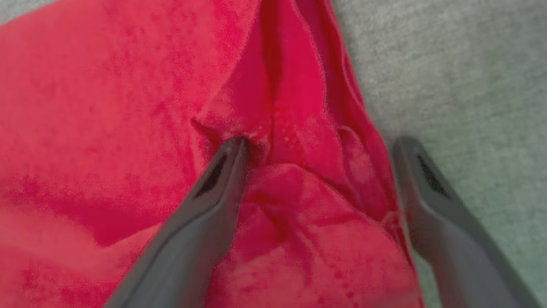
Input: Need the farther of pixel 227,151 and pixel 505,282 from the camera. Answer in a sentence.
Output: Pixel 227,151, it's more distant.
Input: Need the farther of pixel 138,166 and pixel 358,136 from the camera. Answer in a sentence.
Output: Pixel 138,166, it's more distant.
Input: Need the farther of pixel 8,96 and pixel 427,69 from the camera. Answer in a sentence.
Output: Pixel 8,96, it's more distant.
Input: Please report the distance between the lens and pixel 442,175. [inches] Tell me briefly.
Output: Looks like 3.3 in.
